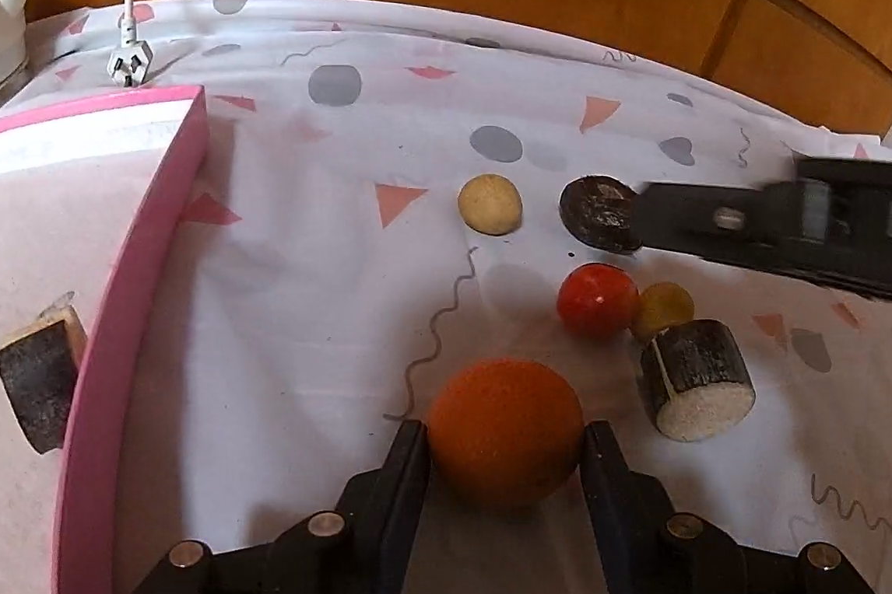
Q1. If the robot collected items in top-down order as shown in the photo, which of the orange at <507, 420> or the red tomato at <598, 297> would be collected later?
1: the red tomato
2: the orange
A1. 2

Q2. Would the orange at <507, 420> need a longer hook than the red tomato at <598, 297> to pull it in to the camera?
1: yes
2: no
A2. 2

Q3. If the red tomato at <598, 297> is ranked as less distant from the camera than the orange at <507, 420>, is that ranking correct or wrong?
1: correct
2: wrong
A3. 2

